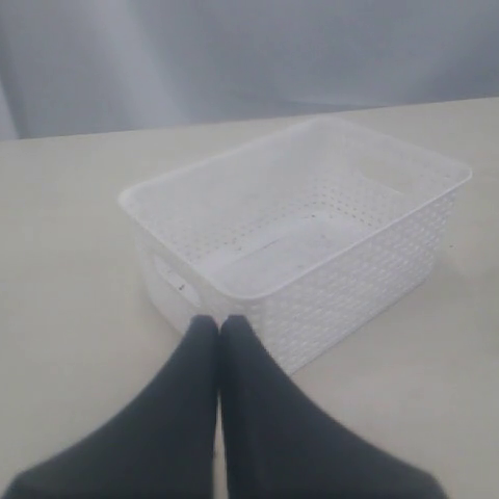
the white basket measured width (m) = 0.215
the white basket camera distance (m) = 0.446
